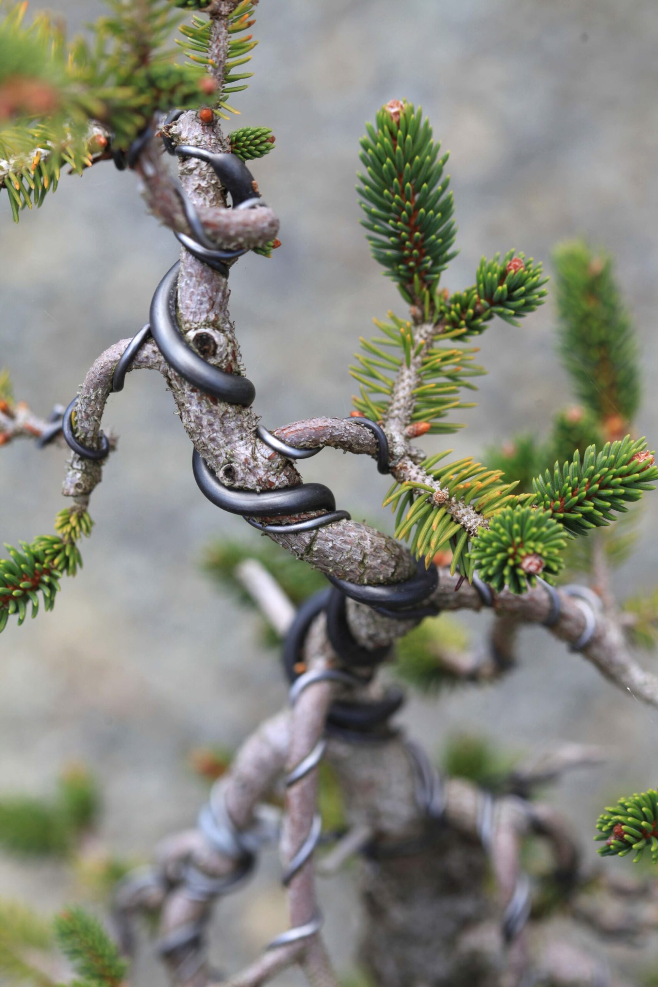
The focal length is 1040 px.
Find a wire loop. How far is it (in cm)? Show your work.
Pixel: (77, 441)
Edges: (64, 411), (100, 459)
Size in the image = √((100 - 64)² + (459 - 411)²) = 60 px
Physical size ≈ 1.1 cm
Depth = focal length · physical size / size in the image = 1040 · 1.1 / 60 = 19.1 cm
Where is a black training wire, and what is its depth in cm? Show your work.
Pixel: (265, 500)
Edges: (132, 145), (384, 723)
Size in the image = √((384 - 132)² + (723 - 145)²) = 631 px
Physical size ≈ 11.1 cm
Depth = focal length · physical size / size in the image = 1040 · 11.1 / 631 = 18.3 cm
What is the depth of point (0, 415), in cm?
23.8
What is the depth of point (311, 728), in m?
0.226
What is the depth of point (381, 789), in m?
0.271
